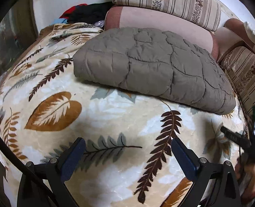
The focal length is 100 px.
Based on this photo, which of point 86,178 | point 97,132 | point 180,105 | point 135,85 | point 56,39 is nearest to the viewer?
point 86,178

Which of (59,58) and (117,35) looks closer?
(117,35)

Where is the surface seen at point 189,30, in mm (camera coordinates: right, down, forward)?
(380, -458, 430)

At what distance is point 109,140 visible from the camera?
0.191 meters

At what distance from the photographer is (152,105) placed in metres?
0.252

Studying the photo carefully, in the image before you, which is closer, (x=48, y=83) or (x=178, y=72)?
(x=178, y=72)

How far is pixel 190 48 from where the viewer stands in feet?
0.836

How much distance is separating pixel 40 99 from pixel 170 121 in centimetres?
35.5

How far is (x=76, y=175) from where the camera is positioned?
14.1cm

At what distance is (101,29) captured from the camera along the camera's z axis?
1.626 ft

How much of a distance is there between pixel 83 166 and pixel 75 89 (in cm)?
19.2

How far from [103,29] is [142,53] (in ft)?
1.767

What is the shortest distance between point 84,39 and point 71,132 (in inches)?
18.42

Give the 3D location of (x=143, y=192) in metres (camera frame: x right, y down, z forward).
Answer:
(0.029, 0.165, 0.139)

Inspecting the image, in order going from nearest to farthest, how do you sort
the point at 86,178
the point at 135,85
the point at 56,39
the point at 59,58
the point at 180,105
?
1. the point at 86,178
2. the point at 135,85
3. the point at 180,105
4. the point at 59,58
5. the point at 56,39

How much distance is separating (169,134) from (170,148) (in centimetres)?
3.4

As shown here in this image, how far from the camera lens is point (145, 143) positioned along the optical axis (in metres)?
0.194

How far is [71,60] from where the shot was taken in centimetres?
30.9

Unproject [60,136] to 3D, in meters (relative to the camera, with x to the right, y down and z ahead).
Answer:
(-0.141, 0.068, 0.177)

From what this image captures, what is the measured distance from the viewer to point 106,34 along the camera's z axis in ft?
0.887

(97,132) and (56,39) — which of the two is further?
(56,39)

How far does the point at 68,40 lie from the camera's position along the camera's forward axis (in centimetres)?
40.8

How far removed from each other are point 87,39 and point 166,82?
1.491 feet
